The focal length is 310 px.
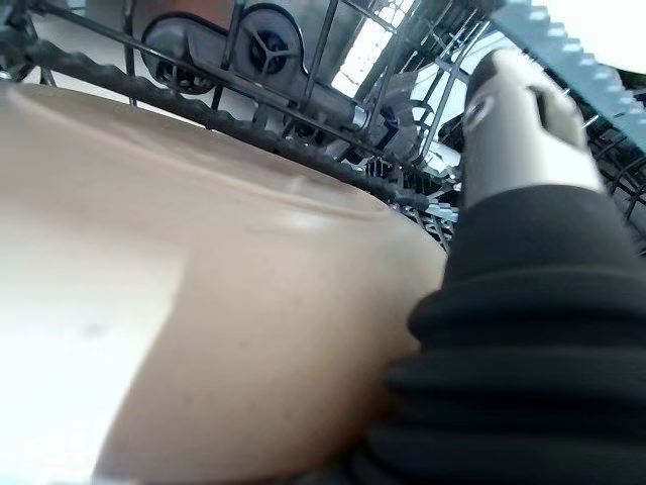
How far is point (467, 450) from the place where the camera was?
43mm

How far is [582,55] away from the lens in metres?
0.11

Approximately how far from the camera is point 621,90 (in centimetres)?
11.9

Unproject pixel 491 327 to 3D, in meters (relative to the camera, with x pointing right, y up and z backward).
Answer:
(0.027, -0.013, -0.048)

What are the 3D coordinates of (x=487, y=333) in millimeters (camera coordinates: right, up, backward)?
(27, -14, -48)

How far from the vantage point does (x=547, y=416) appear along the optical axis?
41mm

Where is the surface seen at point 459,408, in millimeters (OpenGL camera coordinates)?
(22, -25, -47)

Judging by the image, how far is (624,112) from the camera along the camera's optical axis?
0.414 ft

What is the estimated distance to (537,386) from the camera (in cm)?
4.1

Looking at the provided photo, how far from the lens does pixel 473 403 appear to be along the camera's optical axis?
46 millimetres

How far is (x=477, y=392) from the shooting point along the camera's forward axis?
0.04 meters

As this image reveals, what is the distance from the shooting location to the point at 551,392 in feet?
0.13
